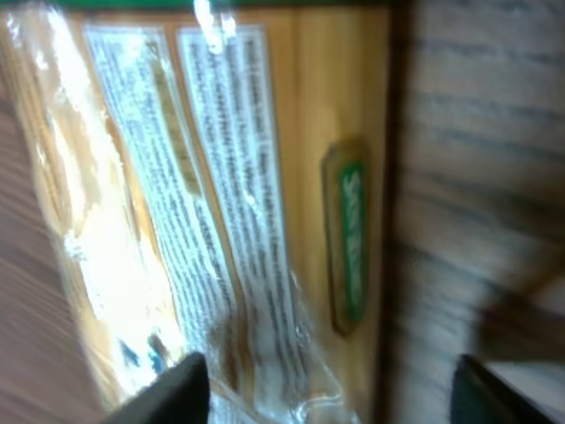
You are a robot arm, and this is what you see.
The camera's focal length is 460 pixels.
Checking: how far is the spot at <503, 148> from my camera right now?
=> 81 millimeters
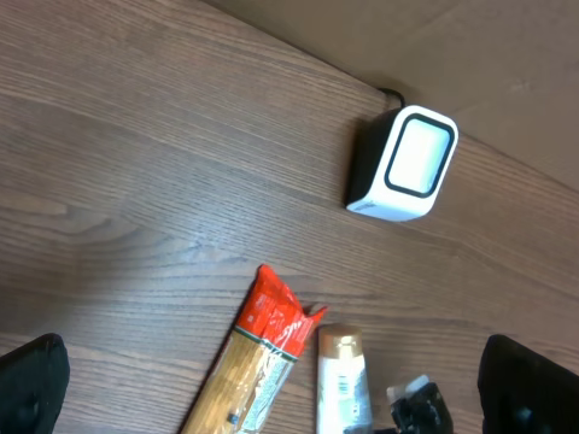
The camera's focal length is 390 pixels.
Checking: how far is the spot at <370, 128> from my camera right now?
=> 474 millimeters
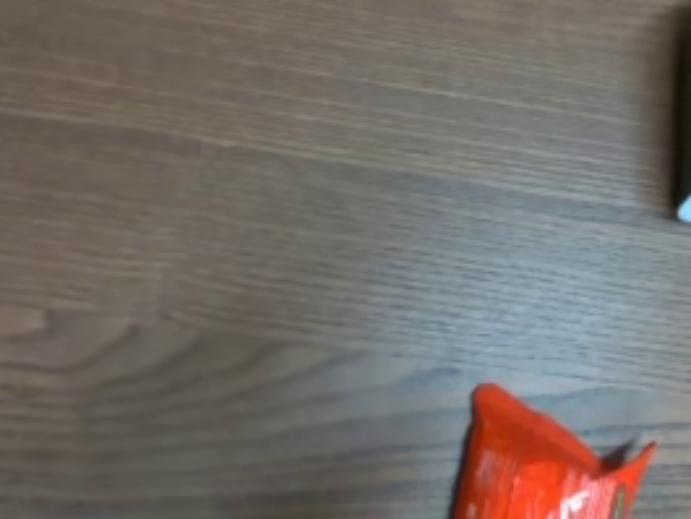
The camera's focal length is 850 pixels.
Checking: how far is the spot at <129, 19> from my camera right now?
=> 443 millimeters
